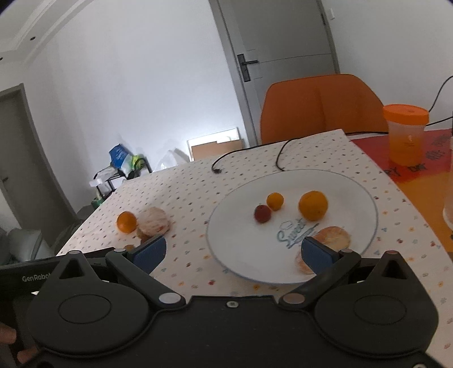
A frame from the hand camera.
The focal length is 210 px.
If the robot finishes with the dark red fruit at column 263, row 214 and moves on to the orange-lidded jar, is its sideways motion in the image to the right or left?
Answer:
Right.
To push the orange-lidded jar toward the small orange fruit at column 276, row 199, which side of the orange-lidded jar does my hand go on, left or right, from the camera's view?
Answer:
Right.
